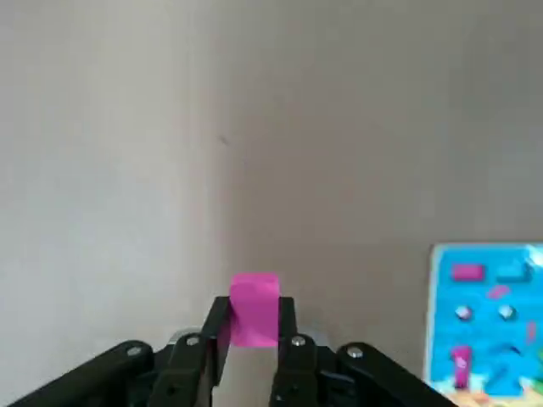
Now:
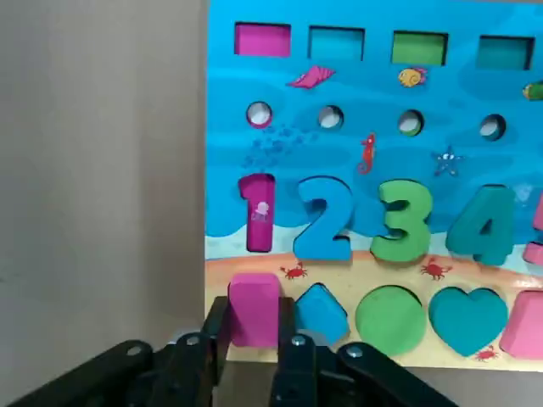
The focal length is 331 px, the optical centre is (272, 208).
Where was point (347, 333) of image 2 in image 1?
out of view
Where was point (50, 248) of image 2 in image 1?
hidden
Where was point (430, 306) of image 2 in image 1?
out of view
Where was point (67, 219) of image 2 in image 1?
hidden
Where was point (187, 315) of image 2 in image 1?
out of view
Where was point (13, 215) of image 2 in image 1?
hidden
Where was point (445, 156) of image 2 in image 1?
out of view
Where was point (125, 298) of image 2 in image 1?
out of view
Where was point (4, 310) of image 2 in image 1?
out of view
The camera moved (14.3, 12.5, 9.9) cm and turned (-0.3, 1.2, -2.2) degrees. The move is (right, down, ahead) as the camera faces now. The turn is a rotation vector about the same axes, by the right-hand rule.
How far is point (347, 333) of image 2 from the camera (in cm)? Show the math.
In image 1: out of view, so can't triangulate
Depth ~ 17.8 cm
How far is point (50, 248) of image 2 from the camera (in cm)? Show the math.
In image 1: hidden, so can't triangulate
Depth ~ 17.4 cm
